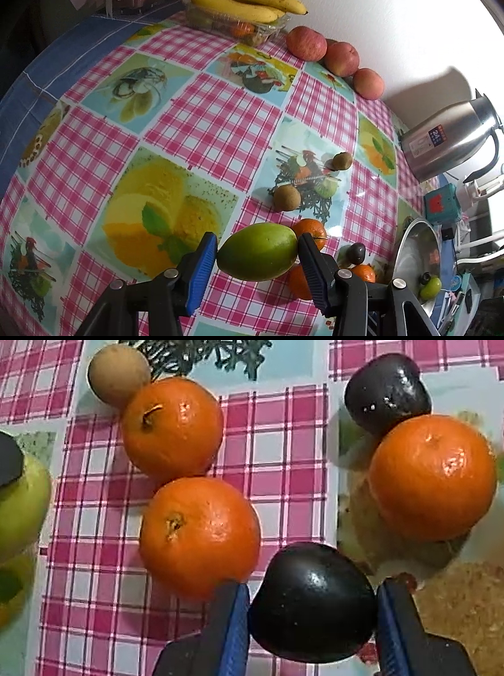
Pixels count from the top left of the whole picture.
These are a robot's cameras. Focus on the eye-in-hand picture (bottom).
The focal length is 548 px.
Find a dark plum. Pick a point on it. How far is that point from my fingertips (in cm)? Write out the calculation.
Where the fingertips would meet: at (311, 605), depth ≈ 12.9 cm
Dark plum: at (309, 613), depth ≈ 11.1 cm
Ahead = object depth − fingertip depth = 11.1 − 12.9 = -1.8 cm
Right of the fingertips ≈ 0.0 cm
Down from the fingertips ≈ -0.3 cm
Total distance = √(ahead² + right² + down²) = √((-1.8)² + 0.0² + (-0.3)²) = 1.8 cm
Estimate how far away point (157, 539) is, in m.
0.160
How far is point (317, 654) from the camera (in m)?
0.115
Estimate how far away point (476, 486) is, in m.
0.142
